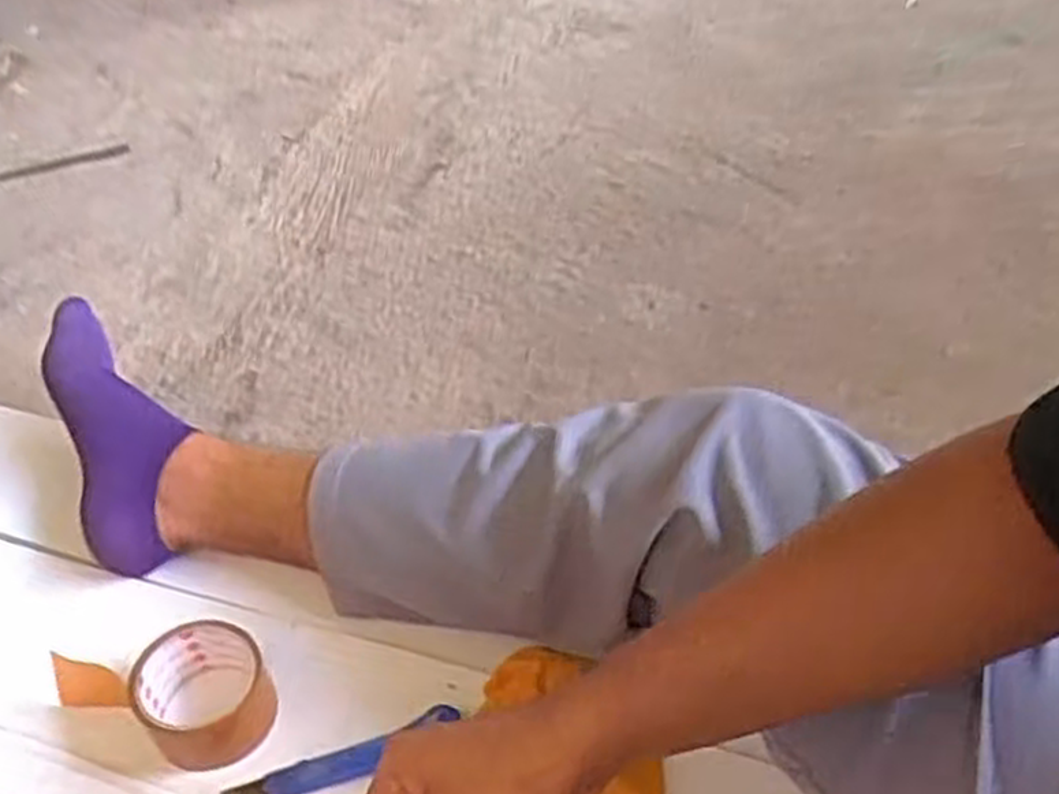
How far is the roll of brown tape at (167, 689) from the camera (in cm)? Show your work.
Edge pixels: (57, 695), (278, 695)
Physical size ≈ 15.4 cm
Size in pixels = 278 − 57 = 221 px
Focal length ≈ 1080 px
Distance = focal length × physical size ÷ size in pixels = 1080 × 15.4 ÷ 221 = 75.3 cm
